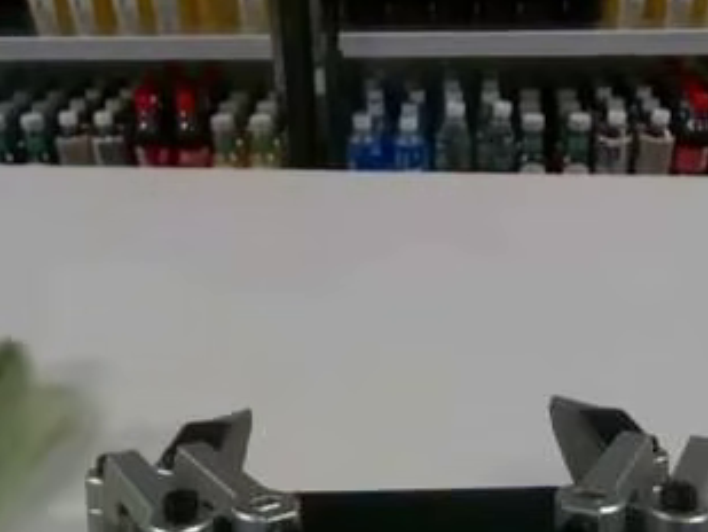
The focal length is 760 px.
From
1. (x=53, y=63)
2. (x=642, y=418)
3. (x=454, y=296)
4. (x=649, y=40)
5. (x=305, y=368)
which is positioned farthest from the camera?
(x=53, y=63)

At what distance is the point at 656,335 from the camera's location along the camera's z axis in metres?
0.42

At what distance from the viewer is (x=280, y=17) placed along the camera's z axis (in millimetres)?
1160

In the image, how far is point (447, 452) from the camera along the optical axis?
349 mm

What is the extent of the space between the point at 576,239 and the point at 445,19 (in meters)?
0.83

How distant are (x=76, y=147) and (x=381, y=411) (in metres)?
1.18

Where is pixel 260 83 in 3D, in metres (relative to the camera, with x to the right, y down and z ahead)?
(-0.184, -0.360, 1.510)

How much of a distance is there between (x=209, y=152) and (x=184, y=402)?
1054 millimetres

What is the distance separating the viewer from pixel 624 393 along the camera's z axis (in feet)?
1.24

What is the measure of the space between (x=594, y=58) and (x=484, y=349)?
1211 mm

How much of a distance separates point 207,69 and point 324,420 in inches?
48.30

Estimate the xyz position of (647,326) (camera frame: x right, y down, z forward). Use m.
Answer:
(0.166, 0.034, 0.422)

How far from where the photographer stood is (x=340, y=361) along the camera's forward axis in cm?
40.9

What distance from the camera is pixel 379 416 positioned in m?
0.37

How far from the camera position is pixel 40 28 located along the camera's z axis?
1311mm

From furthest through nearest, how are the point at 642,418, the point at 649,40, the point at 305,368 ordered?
the point at 649,40 > the point at 305,368 > the point at 642,418

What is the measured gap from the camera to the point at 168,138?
1.38m

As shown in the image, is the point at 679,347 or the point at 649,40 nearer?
the point at 679,347

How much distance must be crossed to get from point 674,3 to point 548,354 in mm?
991

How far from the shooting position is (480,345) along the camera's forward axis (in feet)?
1.36

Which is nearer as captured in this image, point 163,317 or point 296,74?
point 163,317

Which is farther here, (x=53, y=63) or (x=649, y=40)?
(x=53, y=63)

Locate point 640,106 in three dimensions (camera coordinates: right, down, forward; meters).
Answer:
(0.519, -0.288, 1.348)
